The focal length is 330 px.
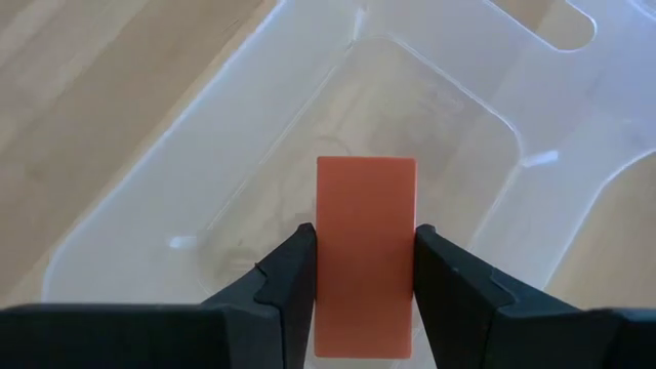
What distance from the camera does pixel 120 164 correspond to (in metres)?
0.168

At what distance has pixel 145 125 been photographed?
17.3cm

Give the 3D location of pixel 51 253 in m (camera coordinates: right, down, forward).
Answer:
(-0.134, 0.032, 0.158)

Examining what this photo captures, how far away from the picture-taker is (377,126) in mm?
189

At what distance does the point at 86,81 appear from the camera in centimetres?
17.3

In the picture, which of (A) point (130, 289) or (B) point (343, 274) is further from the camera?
(A) point (130, 289)

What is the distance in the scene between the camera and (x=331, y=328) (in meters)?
0.100

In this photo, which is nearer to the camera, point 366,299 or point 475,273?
point 475,273

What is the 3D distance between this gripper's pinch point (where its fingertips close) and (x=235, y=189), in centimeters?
8.8

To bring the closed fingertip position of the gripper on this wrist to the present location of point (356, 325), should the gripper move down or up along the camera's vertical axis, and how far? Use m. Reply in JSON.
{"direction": "down", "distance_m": 0.023}

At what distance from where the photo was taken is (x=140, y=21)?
0.596 feet

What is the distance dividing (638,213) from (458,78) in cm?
13.7

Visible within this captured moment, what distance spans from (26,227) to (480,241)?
23.2cm

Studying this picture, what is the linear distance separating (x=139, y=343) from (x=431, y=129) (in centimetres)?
18.3

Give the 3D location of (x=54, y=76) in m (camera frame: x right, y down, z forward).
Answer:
(-0.144, -0.058, 0.171)

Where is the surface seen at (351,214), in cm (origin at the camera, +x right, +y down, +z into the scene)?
(0.6, 0.8, 10.1)

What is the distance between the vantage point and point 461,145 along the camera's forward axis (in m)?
0.193

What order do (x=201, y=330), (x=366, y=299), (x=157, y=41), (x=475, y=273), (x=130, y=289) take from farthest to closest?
1. (x=157, y=41)
2. (x=130, y=289)
3. (x=366, y=299)
4. (x=475, y=273)
5. (x=201, y=330)

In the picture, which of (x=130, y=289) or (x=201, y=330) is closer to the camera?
(x=201, y=330)

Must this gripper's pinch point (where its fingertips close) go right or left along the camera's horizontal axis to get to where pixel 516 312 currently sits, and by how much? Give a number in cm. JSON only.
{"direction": "right", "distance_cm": 2.2}

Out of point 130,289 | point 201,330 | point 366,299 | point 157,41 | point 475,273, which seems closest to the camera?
point 201,330

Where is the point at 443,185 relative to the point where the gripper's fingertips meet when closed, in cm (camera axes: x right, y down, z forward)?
(5.4, -2.0, 7.9)

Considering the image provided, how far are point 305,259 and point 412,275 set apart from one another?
0.034 meters

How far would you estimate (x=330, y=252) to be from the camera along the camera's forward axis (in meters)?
0.101

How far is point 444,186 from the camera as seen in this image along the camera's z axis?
7.40 inches

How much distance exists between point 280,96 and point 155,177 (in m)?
0.078
